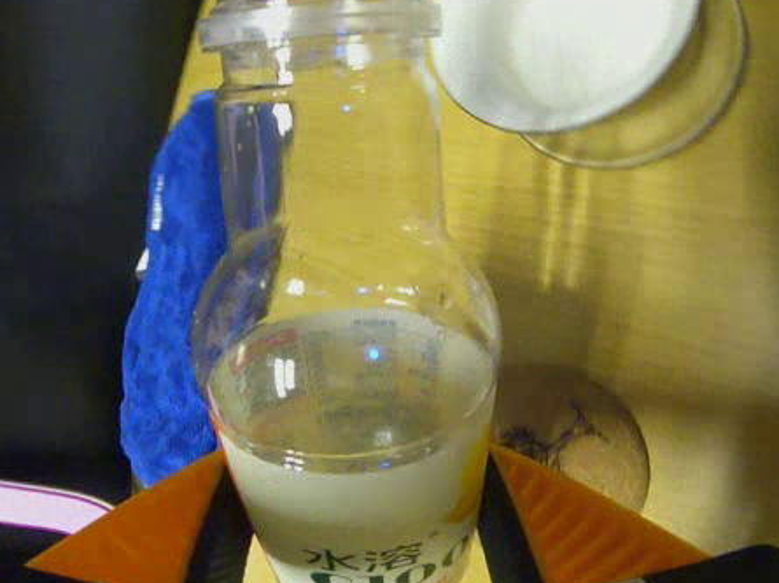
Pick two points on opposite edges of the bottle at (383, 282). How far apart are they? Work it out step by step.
True size ≈ 5.0 cm
Endpoints: (205, 282), (485, 282)
Size in pixels = 485 - 205 = 280 px
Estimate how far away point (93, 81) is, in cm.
41.3
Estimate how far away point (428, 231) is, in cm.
9.3
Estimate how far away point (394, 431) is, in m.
0.09
